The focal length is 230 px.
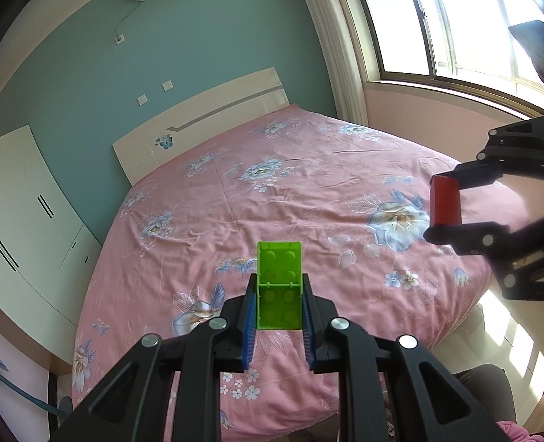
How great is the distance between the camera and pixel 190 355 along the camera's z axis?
6.0 centimetres

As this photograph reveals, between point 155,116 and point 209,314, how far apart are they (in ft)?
6.665

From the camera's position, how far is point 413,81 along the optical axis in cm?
132.0

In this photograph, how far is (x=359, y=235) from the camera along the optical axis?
0.580 m

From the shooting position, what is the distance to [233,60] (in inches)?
69.45

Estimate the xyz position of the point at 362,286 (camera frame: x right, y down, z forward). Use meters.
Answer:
(0.203, 0.147, 0.458)

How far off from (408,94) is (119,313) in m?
2.209

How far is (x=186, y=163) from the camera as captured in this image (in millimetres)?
1718

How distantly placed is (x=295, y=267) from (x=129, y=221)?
4.926ft

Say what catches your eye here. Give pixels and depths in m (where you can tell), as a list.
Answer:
- pink flowered cover (296, 188): 0.865 m
- green hollow block (279, 282): 0.105 m
- red block (445, 203): 0.114 m
- window (461, 30)

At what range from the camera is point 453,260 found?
1.349 feet

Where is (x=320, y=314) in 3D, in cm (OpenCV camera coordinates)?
(2.0, 3.9, 8.6)

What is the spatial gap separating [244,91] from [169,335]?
2.116 meters

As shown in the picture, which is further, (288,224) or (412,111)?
(412,111)

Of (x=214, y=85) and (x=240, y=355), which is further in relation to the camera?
(x=214, y=85)

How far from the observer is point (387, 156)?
2.768 ft

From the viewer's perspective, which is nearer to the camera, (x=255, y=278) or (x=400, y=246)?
(x=255, y=278)

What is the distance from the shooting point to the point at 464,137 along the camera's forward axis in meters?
1.014
